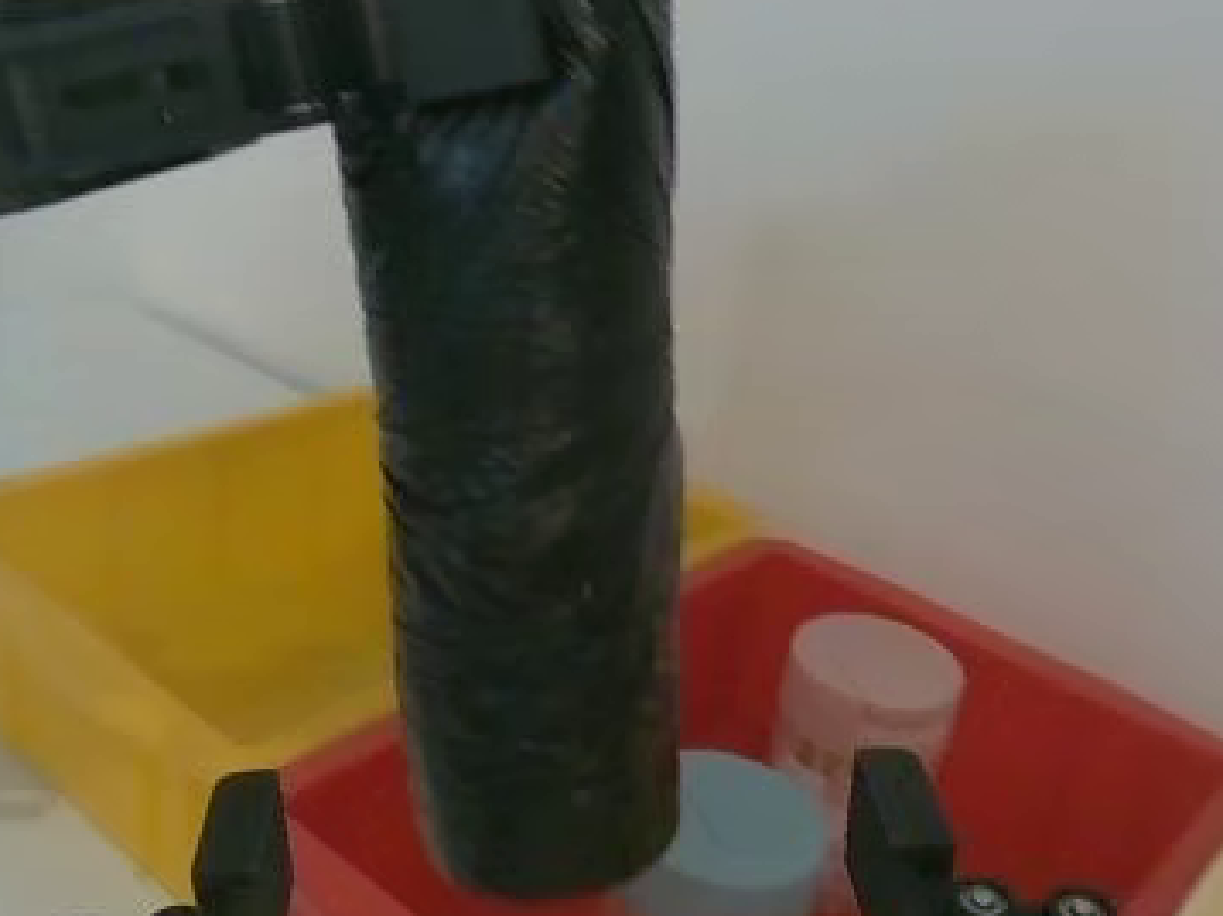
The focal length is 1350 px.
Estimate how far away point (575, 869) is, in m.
0.206
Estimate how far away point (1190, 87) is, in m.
0.401
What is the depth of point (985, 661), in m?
0.419
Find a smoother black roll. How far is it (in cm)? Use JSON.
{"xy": [503, 217], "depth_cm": 16.9}
